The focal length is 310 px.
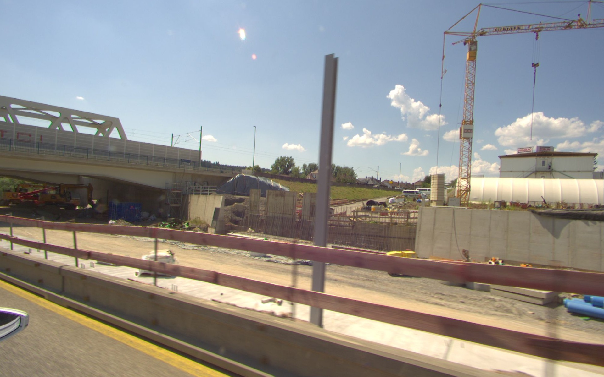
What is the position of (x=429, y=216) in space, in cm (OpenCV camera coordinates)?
(1048, 181, 2551)

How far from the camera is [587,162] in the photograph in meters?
57.3

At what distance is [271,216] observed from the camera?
36.1 meters

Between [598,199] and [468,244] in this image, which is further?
[598,199]

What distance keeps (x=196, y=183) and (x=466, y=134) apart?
3925 centimetres

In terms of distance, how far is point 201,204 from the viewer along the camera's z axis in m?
42.1

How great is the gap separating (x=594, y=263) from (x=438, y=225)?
9.51 m

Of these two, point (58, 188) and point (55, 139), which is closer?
point (55, 139)

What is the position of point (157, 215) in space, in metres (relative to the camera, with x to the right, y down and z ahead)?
(-23.13, 3.28, 49.22)

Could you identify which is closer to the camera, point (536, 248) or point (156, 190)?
point (536, 248)

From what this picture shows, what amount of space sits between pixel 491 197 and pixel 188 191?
4774cm

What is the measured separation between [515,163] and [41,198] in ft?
299

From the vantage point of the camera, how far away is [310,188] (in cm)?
6382

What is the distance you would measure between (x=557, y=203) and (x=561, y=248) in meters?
31.2

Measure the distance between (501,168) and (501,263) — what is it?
174 ft

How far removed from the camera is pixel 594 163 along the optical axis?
2234 inches

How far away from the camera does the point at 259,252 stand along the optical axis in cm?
2053

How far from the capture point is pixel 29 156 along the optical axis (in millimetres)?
34482

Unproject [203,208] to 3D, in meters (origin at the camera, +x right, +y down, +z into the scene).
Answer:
(-13.25, 1.79, 41.28)

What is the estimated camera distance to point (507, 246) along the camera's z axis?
22.4 metres

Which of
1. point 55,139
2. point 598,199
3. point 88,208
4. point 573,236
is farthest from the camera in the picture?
point 88,208

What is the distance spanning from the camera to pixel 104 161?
3958 cm

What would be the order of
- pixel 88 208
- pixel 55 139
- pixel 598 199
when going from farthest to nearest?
pixel 88 208 → pixel 55 139 → pixel 598 199
